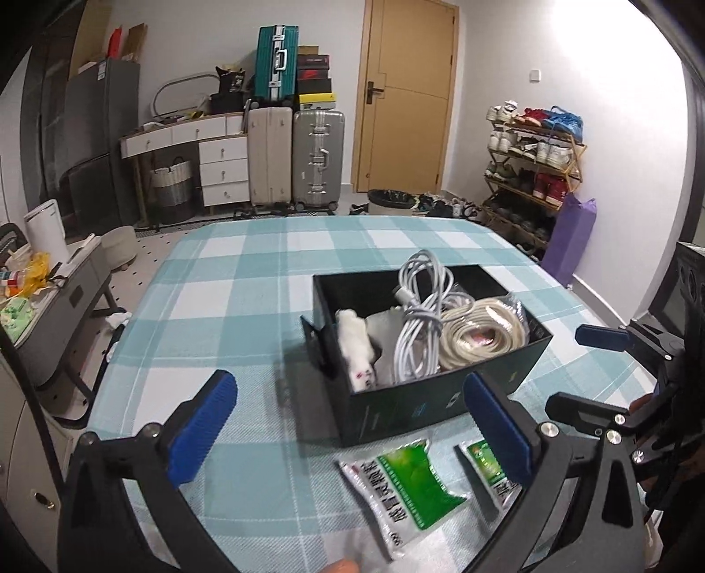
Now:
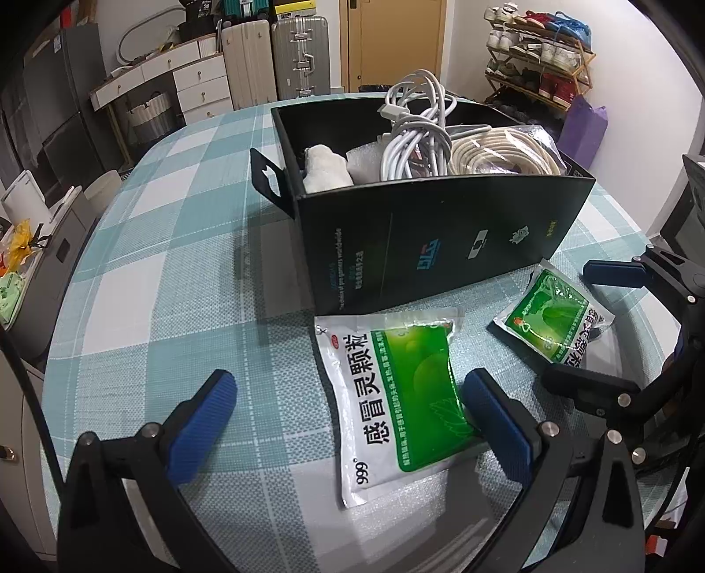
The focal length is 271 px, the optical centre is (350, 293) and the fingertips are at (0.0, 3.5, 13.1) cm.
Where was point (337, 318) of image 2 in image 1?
[356, 450]
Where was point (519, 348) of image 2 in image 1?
[469, 468]
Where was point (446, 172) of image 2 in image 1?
[437, 347]
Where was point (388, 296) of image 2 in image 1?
[391, 431]
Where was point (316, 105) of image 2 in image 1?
[347, 275]
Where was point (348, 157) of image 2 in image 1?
[368, 321]
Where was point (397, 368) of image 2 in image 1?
[400, 476]
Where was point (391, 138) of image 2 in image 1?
[401, 321]
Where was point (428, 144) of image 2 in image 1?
[427, 327]
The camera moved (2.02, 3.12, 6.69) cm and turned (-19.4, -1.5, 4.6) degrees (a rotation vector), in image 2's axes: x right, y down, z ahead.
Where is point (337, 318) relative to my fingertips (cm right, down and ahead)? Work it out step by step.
Same point in image 1: (356, 450)
Lens distortion: noticeable, but triangulation still works here
Without the rotation = (356, 450) rotated by (19.4, 1.5, -4.6) degrees = (370, 343)
Disparity in x = 370 - 337 = 33 px
Pixels from centre = 370 - 350 = 20 px
Depth = (focal length * move right - pixels from centre * move ahead) / disparity = (271 * 2.02 - 20 * 6.69) / 33 = (547.42 - 133.8) / 33 = 413.62 / 33 = 12.5 cm
Right of the camera = (x - centre x) * depth / focal length = (337 - 350) * 12.5 / 271 = -0.6 cm
Down from the camera = (y - centre y) * depth / focal length = (318 - 293) * 12.5 / 271 = 1.2 cm
From the fingertips = (right, down, depth) - fingertips = (-0.6, 1.2, 12.5) - (0.0, 3.5, 13.1) = (-0.6, -2.3, -0.6) cm
Between the fingers? no
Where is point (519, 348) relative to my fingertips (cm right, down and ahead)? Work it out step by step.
Same point in image 1: (469, 468)
Lens distortion: too large to triangulate
Depth: about 12.2 cm
Right of the camera: about 9.0 cm
Down from the camera: about 3.0 cm
From the fingertips = (right, down, depth) - fingertips = (9.0, 3.0, 12.2) - (0.0, 3.5, 13.1) = (9.0, -0.5, -0.9) cm
Between the fingers? no
